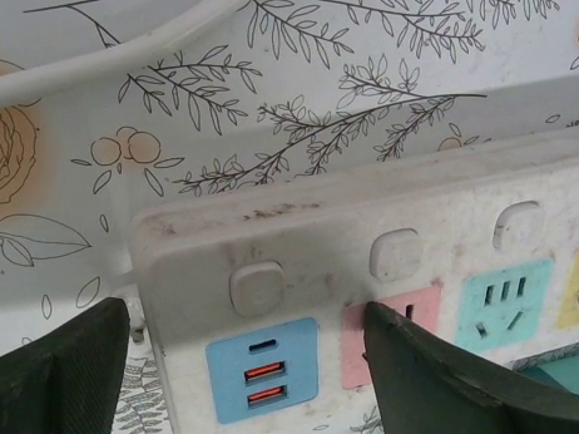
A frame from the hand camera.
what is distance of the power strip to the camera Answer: 15.0cm
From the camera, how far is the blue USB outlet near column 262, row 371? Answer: 15.2cm
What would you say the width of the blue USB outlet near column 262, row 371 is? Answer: 3.3cm
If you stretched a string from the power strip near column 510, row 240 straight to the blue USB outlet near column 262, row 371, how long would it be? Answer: 8.7cm
